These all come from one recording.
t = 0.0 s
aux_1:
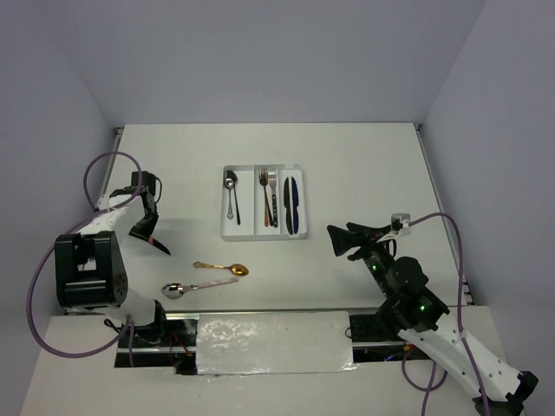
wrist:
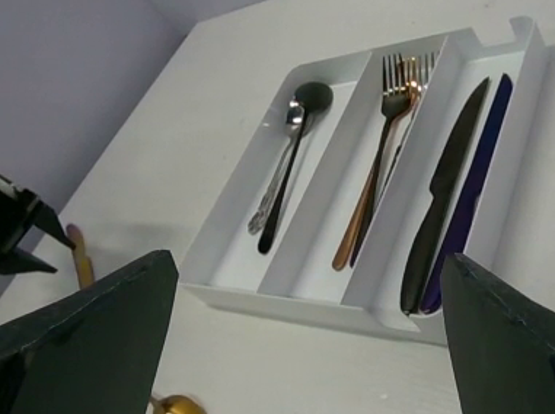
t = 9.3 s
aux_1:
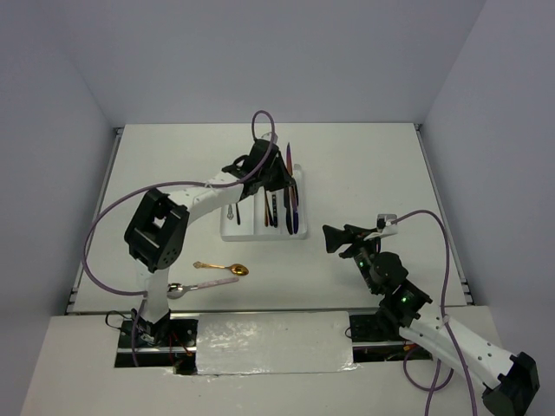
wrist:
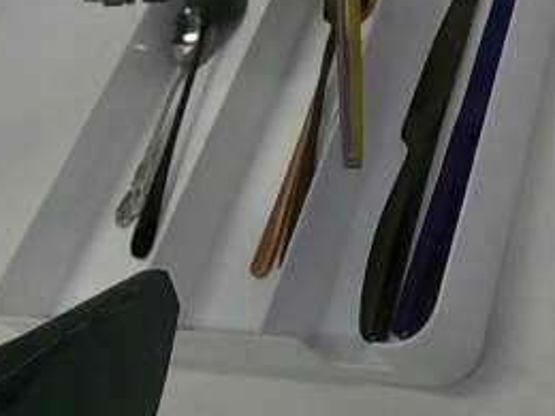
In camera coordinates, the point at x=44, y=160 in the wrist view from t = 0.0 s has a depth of 34.3 in.
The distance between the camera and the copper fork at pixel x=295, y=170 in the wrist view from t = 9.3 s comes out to 16.3 in.
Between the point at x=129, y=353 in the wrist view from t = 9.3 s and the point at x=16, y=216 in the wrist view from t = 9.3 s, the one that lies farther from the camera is the point at x=16, y=216 in the wrist view from t = 9.3 s.
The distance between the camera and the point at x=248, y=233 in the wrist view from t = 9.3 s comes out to 16.3 in.
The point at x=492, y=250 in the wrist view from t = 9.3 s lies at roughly 12.4 in from the camera.
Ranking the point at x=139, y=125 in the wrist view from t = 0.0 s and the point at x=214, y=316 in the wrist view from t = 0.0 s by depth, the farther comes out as the point at x=139, y=125 in the wrist view from t = 0.0 s.
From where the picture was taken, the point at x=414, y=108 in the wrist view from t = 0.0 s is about 19.2 in away.
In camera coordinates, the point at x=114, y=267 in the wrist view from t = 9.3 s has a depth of 18.2 in.
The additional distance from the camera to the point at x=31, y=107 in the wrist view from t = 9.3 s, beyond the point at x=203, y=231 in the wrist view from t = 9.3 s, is 8.4 in.
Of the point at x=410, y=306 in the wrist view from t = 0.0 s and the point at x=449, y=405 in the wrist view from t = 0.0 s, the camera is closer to the point at x=449, y=405 in the wrist view from t = 0.0 s.
